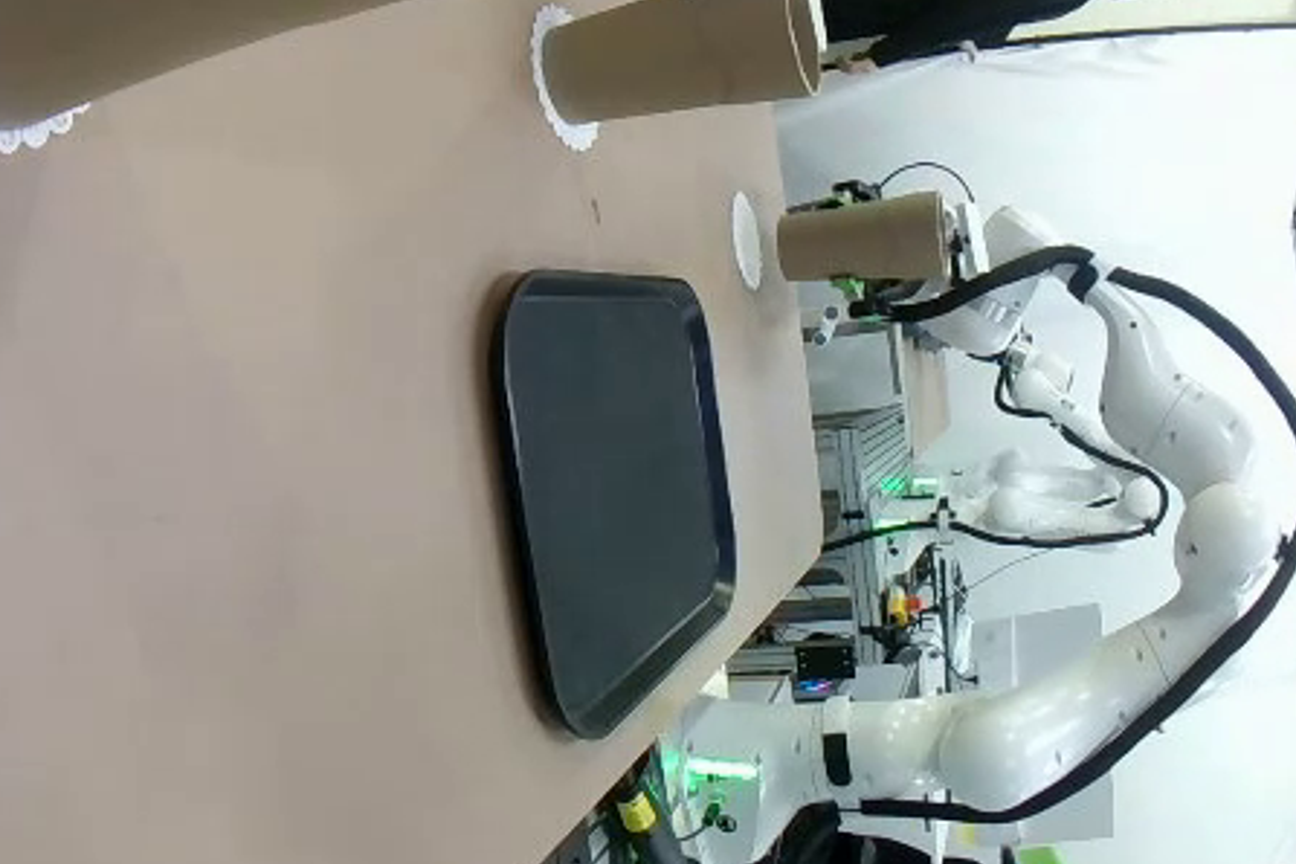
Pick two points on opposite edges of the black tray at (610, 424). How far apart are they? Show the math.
Real span ≈ 26.1 cm
Edge pixels: (590, 275), (644, 694)
Span in the image = √((644 - 590)² + (694 - 275)²) = 422 px
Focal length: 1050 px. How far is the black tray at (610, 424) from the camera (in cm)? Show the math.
Distance = focal length · real span / span in the image = 1050 · 26.1 / 422 = 64.9 cm
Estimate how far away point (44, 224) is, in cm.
25.8
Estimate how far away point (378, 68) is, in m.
0.43
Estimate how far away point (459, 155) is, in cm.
49.8
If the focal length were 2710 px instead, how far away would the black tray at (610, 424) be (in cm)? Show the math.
Distance = focal length · real span / span in the image = 2710 · 26.1 / 422 = 167.6 cm
